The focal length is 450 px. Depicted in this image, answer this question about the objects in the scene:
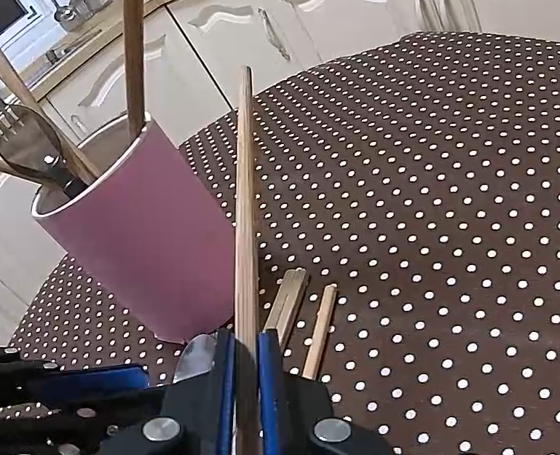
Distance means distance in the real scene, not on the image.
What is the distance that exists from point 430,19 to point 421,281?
0.608 m

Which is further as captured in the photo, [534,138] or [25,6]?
[25,6]

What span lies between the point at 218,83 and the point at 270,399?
1298 mm

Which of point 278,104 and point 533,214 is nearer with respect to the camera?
point 533,214

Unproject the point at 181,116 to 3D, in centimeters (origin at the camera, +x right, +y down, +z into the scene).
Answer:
(-28.3, -32.4, 126.6)

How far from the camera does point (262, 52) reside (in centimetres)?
104.0

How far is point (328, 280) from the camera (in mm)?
236

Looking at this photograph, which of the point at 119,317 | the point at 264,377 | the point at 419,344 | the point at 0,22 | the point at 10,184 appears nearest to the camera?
the point at 264,377

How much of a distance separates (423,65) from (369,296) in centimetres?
22.7

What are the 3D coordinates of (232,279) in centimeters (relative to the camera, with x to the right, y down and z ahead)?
(-2.5, 2.8, 24.1)

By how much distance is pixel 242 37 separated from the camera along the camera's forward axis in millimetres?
1039

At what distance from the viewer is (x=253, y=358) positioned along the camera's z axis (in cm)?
12.0

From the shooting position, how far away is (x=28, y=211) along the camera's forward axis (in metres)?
1.031

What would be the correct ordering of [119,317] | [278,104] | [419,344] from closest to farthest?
[419,344] < [119,317] < [278,104]

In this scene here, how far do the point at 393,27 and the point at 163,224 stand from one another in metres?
0.681

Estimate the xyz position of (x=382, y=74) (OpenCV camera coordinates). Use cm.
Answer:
(8.9, -13.0, 36.3)

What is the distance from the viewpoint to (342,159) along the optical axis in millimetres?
305

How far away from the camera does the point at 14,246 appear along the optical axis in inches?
40.37

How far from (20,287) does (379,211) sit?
111.0cm

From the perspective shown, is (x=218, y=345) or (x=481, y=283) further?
(x=481, y=283)

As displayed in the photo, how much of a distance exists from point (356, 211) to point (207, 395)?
190 millimetres

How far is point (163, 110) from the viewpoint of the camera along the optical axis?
48.16 inches

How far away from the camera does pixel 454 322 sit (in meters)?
0.185
